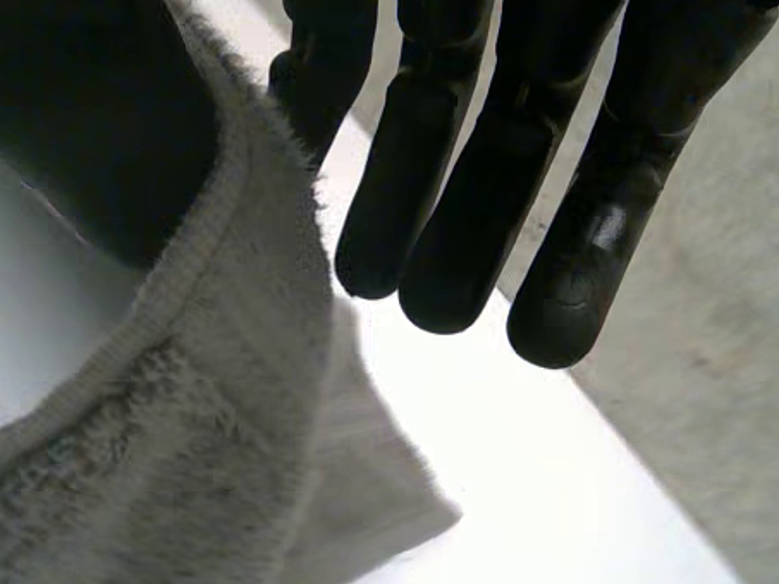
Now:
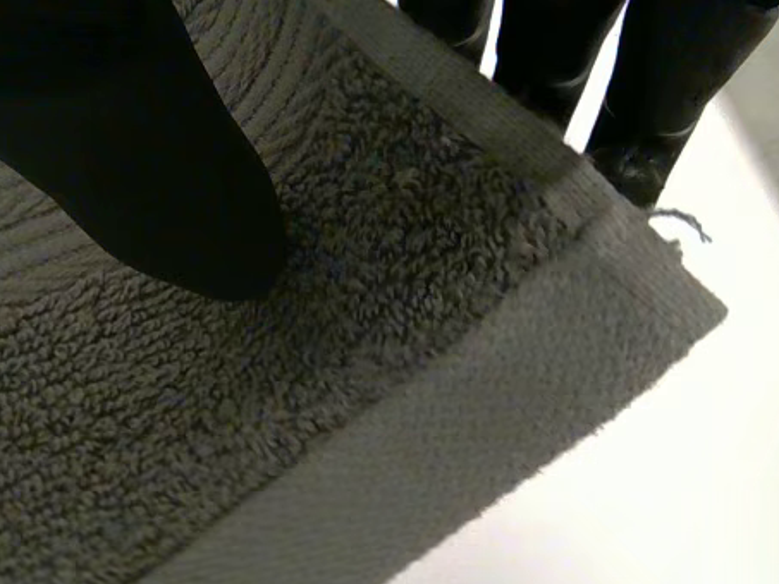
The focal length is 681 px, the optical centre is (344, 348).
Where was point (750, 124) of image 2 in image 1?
[592, 390]
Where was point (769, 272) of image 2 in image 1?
[629, 514]
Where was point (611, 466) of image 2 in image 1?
out of view
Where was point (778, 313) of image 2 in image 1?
[642, 550]
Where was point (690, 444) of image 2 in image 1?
out of view
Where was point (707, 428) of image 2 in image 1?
out of view
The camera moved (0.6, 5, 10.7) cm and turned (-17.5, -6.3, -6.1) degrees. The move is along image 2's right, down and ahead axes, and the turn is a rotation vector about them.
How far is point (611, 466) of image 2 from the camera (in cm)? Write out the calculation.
In image 1: out of view, so can't triangulate
Estimated depth ≈ 30.2 cm
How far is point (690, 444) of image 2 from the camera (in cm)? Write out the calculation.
In image 1: out of view, so can't triangulate
Estimated depth ≈ 34.4 cm
